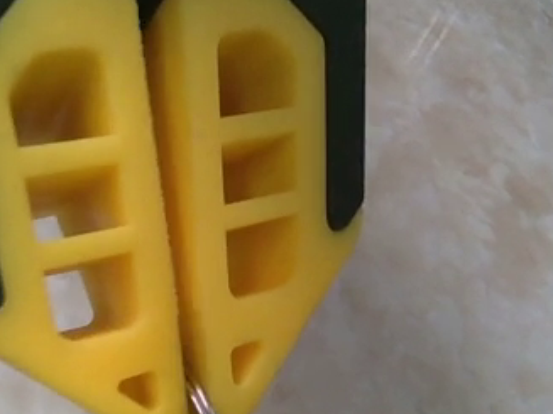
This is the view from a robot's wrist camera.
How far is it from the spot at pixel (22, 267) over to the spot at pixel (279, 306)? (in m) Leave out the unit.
0.035

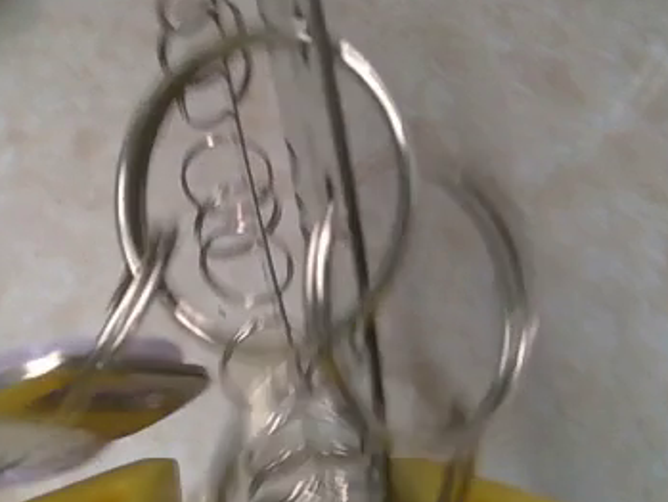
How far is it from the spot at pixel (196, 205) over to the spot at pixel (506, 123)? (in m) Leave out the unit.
0.238

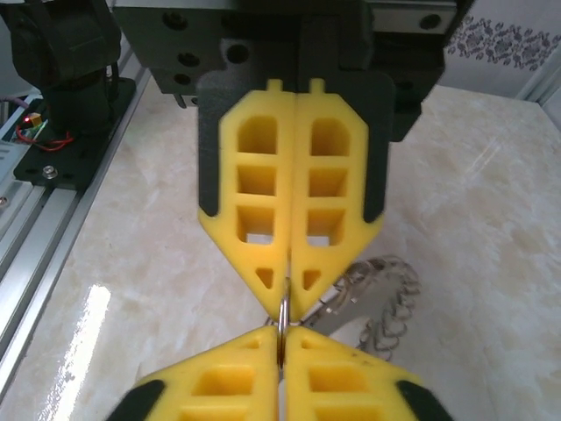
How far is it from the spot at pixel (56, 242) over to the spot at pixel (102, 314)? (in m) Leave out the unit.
0.091

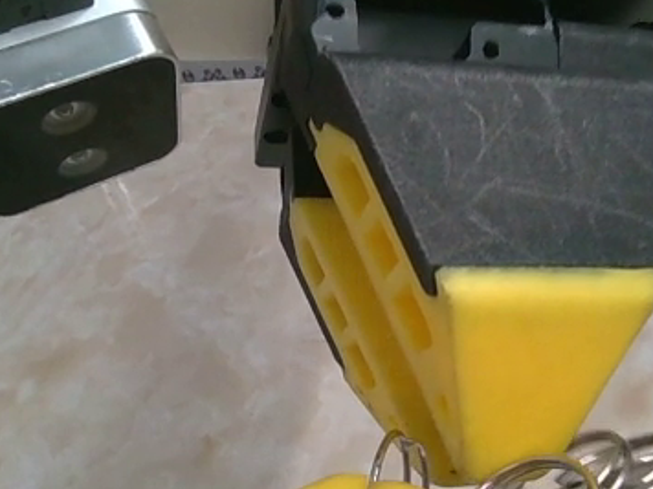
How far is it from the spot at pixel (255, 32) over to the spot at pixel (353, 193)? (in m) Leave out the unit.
0.052

